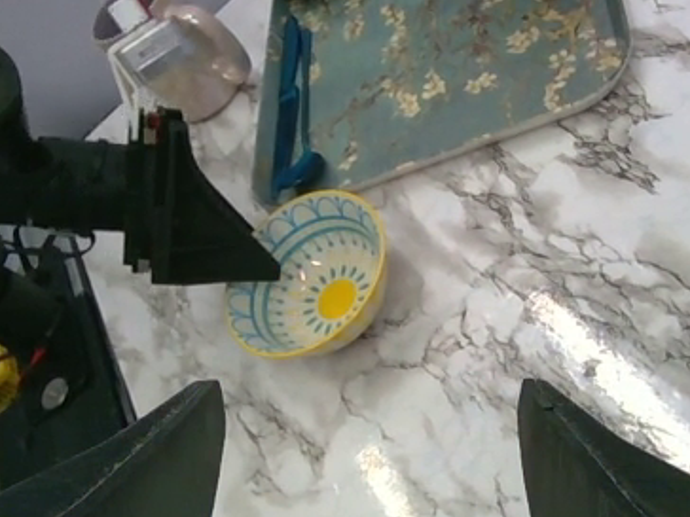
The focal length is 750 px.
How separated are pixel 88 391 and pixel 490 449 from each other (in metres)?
0.357

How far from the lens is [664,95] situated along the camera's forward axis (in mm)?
464

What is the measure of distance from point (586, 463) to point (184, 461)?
0.210 feet

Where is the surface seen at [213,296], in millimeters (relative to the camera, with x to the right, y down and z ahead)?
(-104, 31, 601)

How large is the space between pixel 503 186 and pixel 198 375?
0.869ft

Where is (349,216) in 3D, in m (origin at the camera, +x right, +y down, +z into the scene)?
(0.004, -0.027, 0.502)

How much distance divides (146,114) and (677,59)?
33.8 centimetres

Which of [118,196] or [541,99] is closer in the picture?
[118,196]

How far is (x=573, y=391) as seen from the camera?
399 millimetres

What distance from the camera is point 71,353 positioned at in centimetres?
65.1

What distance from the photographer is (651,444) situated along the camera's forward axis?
36.2cm

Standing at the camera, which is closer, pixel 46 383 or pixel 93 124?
pixel 46 383

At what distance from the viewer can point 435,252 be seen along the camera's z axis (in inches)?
19.71

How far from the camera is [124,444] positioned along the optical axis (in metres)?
0.111

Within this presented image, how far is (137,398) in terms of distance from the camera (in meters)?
0.589

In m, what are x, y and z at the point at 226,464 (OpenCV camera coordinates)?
(-0.080, 0.141, 0.507)

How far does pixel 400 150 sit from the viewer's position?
56.1 cm

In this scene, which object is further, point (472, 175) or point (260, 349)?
point (472, 175)

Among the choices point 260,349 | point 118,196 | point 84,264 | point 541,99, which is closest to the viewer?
point 118,196

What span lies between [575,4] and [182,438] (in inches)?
20.06

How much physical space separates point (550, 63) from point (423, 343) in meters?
0.221

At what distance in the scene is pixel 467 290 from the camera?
0.471m

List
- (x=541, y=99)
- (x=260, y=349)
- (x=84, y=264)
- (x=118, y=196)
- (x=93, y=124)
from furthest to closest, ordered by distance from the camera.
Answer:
(x=93, y=124) → (x=84, y=264) → (x=541, y=99) → (x=260, y=349) → (x=118, y=196)
